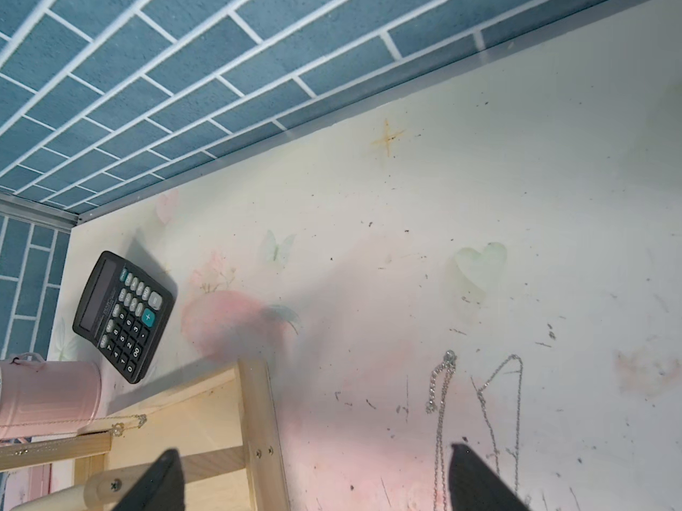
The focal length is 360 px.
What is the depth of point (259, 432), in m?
0.31
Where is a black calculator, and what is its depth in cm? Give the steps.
Location: (123, 309)
Edge pixels: (104, 355), (141, 270)
Span in the image = √((141 - 104)² + (355 - 270)²) = 93 px
Physical span ≈ 11.8 cm
Depth = focal length · physical span / span in the image = 360 · 11.8 / 93 = 45.7 cm
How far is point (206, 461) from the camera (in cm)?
26.8
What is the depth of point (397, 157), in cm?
31.9
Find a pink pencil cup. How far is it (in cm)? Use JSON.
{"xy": [48, 401], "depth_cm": 46.0}
